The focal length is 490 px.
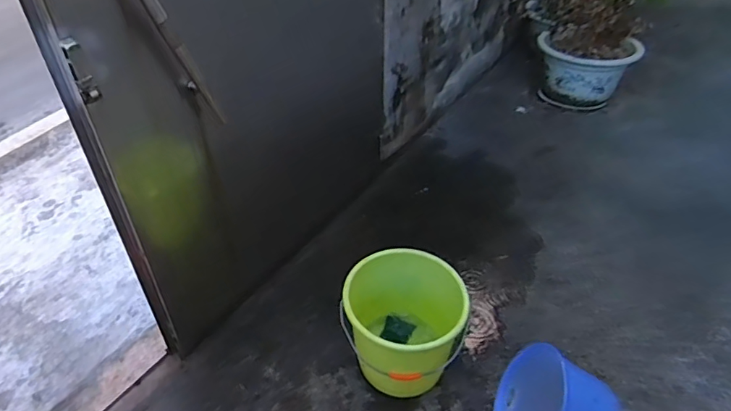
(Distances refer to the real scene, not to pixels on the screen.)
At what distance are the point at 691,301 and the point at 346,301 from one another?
1.20 meters

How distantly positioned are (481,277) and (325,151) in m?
0.85

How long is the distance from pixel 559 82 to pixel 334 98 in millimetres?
1301

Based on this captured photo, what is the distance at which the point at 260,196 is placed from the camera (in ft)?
5.98

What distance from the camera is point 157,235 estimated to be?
126.3 cm

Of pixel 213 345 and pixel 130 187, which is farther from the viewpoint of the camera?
pixel 213 345

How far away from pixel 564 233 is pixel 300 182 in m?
1.10

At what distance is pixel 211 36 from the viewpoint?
1.82 meters

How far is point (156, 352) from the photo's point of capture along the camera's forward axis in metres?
1.55

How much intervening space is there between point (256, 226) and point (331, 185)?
1.779 feet

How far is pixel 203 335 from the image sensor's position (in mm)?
1576

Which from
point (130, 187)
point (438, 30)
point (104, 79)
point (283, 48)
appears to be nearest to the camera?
point (104, 79)

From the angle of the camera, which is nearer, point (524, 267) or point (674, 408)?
point (674, 408)

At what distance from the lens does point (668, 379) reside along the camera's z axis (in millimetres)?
1552

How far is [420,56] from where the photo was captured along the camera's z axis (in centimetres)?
224.1

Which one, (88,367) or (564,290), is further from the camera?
(564,290)

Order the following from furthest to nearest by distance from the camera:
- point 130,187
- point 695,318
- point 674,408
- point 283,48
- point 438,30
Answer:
point 438,30 → point 283,48 → point 695,318 → point 674,408 → point 130,187

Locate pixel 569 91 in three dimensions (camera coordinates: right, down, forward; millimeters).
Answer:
(1061, -598, 2638)

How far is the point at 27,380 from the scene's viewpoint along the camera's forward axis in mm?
1458

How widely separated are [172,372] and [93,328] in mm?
341

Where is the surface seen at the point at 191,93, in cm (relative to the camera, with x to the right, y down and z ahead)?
(-44.6, -28.8, 121.4)

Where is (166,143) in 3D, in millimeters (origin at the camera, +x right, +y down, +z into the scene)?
(-512, -158, 1218)

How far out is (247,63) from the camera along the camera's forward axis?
1.93 metres
